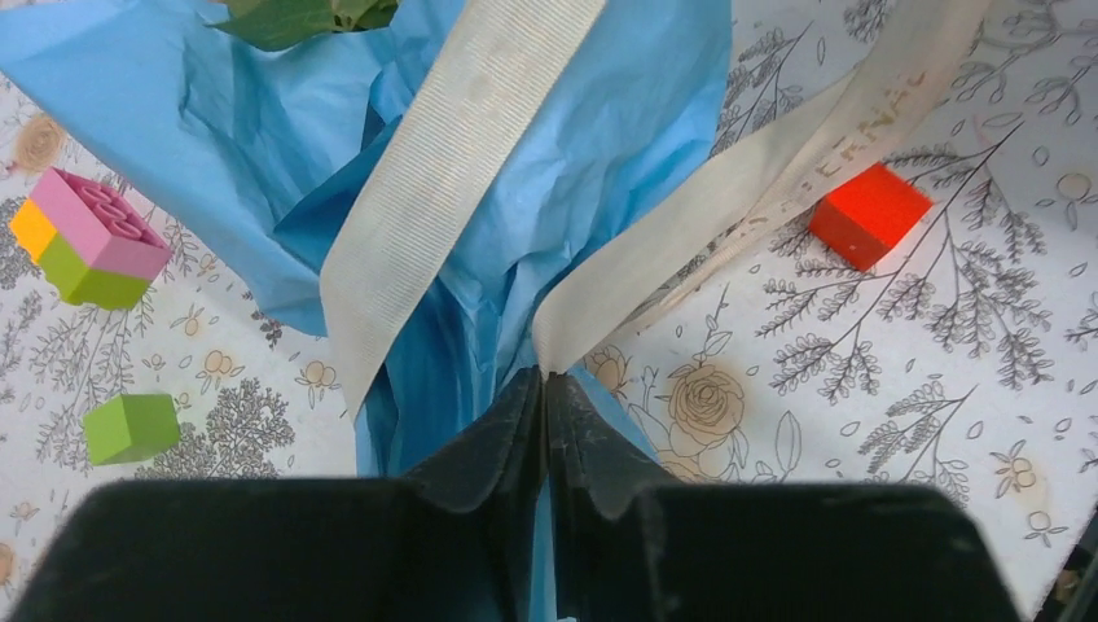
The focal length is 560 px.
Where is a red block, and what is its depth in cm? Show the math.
Location: (870, 210)
Endpoints: (833, 250), (900, 177)
Apparent size = √((900 - 833)² + (250 - 177)²) = 99 px
Physical size ≈ 3.3 cm
Depth = focal length × physical size / apparent size = 560 × 3.3 / 99 = 18.7 cm
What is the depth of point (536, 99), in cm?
12.6
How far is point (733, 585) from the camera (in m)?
0.030
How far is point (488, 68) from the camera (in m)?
0.125
